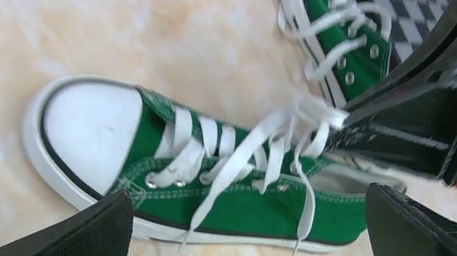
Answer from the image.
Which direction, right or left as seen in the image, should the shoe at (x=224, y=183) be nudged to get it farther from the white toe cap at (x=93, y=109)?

right

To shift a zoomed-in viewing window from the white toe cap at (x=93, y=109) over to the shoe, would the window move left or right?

right

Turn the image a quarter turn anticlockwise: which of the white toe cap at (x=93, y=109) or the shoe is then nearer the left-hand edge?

the white toe cap

